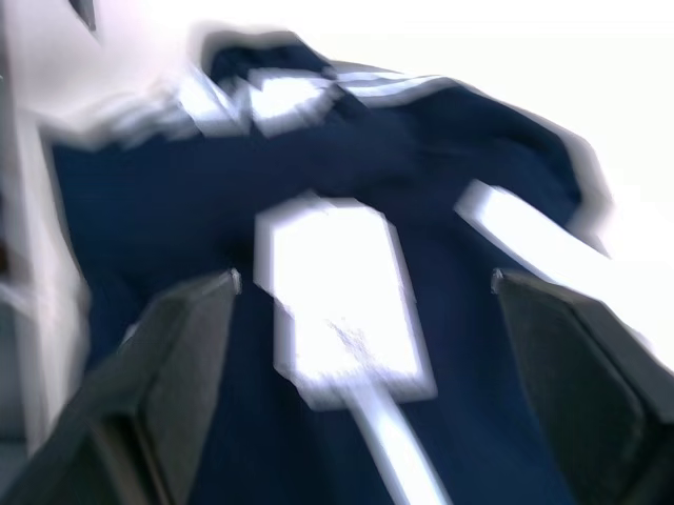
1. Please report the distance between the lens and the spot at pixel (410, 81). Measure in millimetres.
296
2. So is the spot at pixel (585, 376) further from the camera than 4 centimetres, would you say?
Yes
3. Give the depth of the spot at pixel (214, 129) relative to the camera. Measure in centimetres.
25.2
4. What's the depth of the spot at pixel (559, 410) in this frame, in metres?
0.076
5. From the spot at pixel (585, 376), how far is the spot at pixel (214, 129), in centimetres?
23.6
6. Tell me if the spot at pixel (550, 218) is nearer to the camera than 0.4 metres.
Yes
